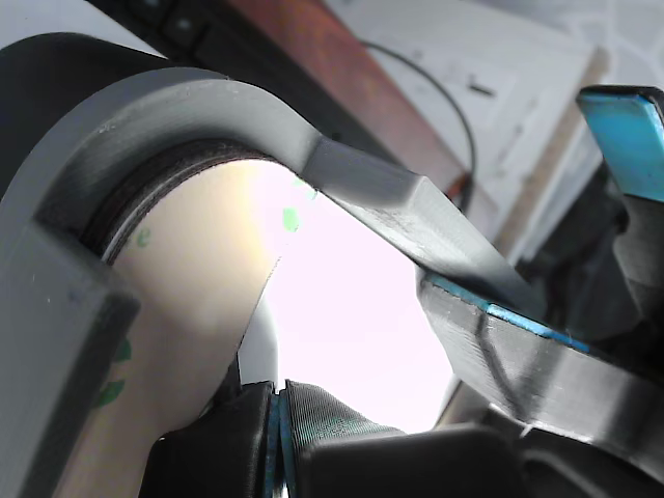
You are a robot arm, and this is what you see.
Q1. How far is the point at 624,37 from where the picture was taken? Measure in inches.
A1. 79.8 in from the camera.

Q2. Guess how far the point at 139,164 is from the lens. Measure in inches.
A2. It's 3.8 in away.

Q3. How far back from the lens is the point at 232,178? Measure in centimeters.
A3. The depth is 10.2 cm.

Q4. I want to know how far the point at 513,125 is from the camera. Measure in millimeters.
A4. Maybe 1791 mm.

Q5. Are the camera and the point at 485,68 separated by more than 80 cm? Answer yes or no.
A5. yes

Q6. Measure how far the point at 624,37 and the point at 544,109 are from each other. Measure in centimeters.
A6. Around 51.6 cm.

